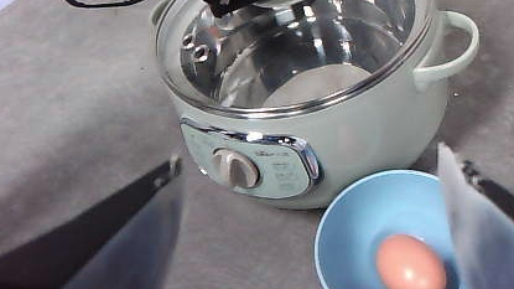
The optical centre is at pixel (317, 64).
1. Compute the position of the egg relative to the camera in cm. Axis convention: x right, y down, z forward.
(6.5, 14.3, 38.9)
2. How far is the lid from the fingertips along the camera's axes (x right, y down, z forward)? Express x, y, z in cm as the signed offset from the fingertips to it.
(-4.1, -3.1, 41.2)
